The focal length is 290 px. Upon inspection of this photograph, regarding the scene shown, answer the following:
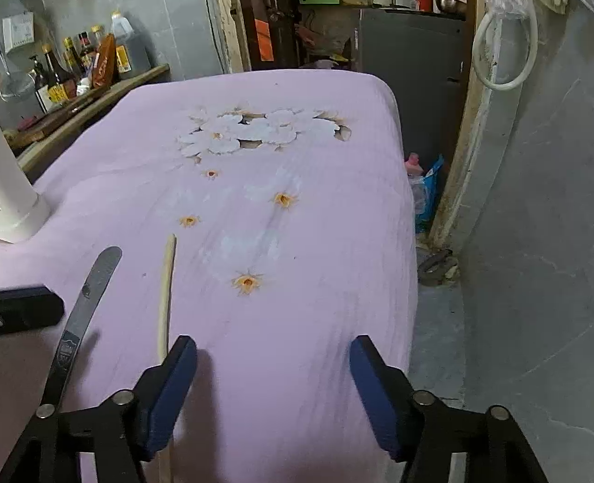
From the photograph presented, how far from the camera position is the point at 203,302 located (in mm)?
140

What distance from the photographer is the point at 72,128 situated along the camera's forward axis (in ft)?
1.512

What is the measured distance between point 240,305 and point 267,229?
0.053 metres

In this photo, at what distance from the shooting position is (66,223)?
0.673 feet

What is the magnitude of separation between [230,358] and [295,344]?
1.19 inches

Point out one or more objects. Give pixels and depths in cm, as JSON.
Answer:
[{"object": "chopstick", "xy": [166, 288], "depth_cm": 14.7}, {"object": "cloth-covered table", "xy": [292, 242], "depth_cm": 16.4}]

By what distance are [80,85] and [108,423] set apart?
40.74 inches

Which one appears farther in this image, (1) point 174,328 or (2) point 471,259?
(2) point 471,259

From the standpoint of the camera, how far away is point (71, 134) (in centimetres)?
46.8

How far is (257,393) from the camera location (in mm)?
107

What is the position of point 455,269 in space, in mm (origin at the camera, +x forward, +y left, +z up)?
(981, -617, -96)

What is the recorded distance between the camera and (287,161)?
228 millimetres

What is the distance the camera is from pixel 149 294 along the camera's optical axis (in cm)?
14.5

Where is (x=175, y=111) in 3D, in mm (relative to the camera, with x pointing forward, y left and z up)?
(358, 170, 193)

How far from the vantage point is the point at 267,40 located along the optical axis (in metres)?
1.239

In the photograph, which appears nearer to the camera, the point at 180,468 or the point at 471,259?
the point at 180,468

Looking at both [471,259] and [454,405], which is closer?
[454,405]

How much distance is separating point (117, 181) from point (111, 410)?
24.6 centimetres
